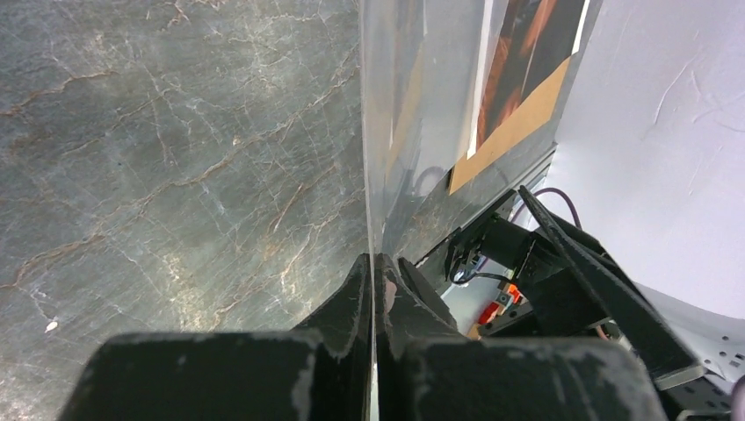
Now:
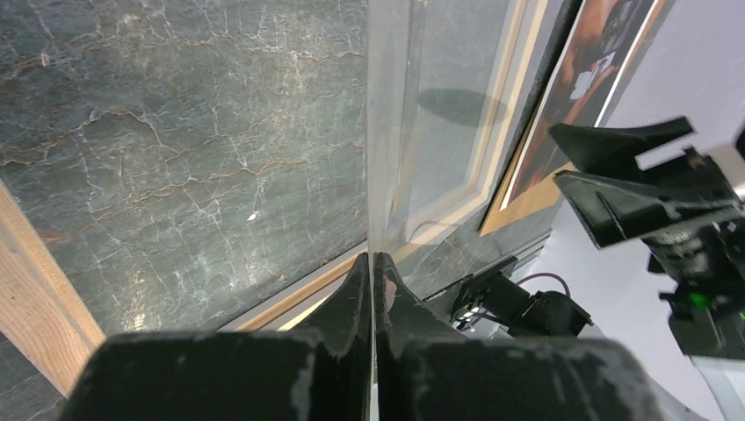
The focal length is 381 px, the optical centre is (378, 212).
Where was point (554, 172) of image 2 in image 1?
[538, 87]
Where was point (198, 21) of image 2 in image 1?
out of view
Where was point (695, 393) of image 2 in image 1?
[736, 290]
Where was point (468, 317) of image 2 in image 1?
[464, 272]
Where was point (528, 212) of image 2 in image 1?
[515, 142]
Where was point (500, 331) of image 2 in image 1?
[507, 273]
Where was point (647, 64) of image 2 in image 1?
out of view
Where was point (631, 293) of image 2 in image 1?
[654, 198]
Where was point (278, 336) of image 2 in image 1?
on the gripper
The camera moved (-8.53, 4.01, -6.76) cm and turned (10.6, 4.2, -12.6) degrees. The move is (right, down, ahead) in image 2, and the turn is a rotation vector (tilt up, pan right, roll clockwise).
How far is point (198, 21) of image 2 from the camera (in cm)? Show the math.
Same point in image 1: out of view, so can't triangulate
Depth by eye ≈ 13.6 cm
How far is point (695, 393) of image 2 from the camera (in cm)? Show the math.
Same point in image 1: (736, 290)
Lens distortion: small
With the camera's turn undone = (736, 290) rotated by (-10.6, -4.2, 12.6) degrees = (678, 435)
Parallax in y = 435 − 393 = 42 px
Pixels from centre = 435 − 212 = 223 px
Depth = (focal length × move down − pixels from centre × move ahead) ÷ parallax = (381 × 4.01 − 223 × (-6.76)) ÷ 42 = (1527.81 − (-1507.48)) ÷ 42 = 3035.29 ÷ 42 = 72.3 cm
